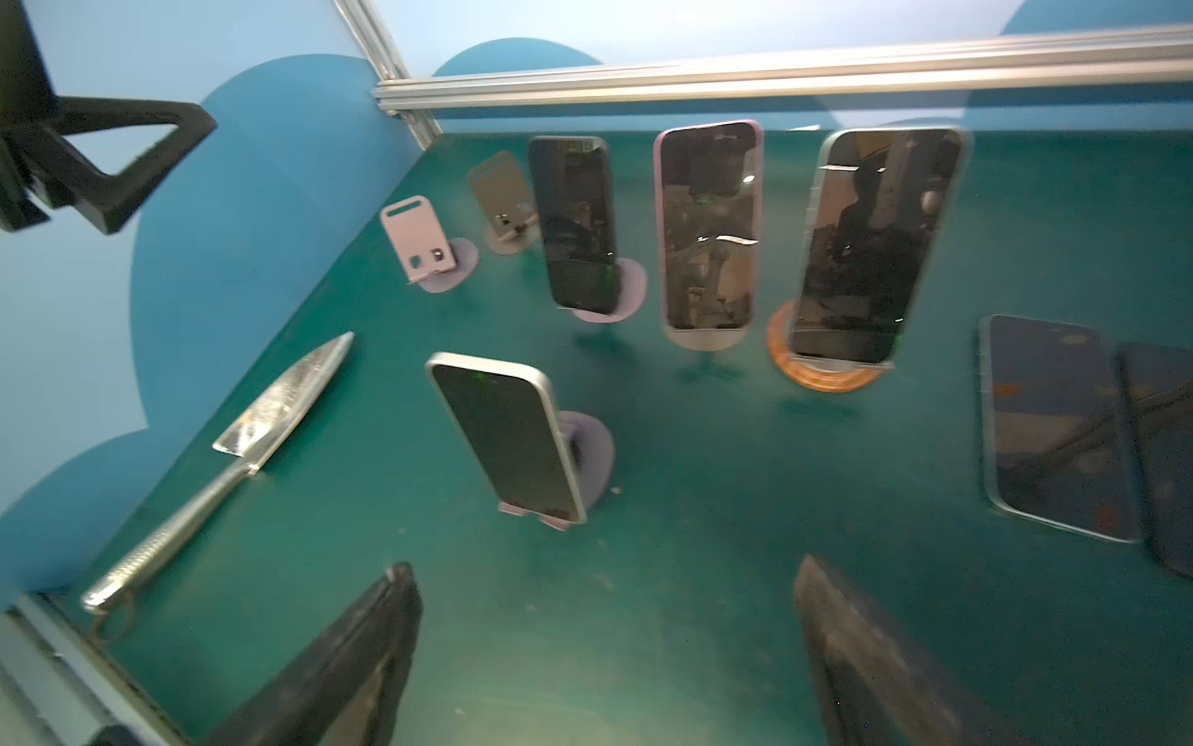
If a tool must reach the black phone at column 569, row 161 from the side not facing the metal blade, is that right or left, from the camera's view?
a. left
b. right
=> b
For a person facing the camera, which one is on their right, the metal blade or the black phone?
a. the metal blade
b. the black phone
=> a
